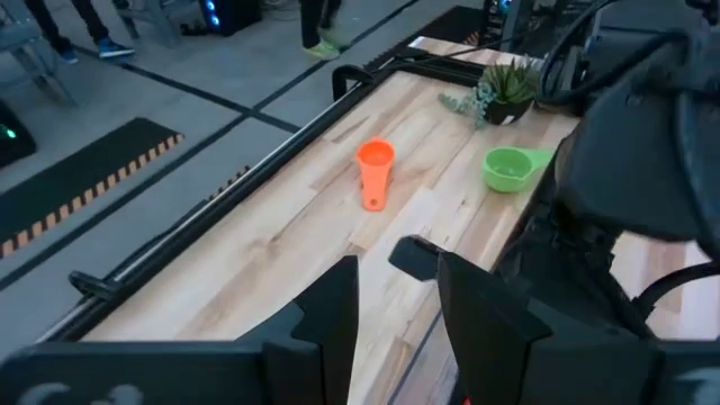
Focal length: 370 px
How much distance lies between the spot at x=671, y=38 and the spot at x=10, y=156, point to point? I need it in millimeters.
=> ~3030 millimeters
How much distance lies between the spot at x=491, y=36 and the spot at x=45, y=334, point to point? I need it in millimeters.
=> ~2929 millimeters
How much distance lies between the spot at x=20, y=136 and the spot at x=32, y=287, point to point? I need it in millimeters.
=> ~1202 millimeters
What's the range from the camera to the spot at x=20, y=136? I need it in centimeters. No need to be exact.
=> ~220 centimeters
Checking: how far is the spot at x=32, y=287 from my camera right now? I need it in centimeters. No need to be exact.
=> ~156 centimeters
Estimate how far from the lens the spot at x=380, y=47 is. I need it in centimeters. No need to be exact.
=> ~294 centimeters
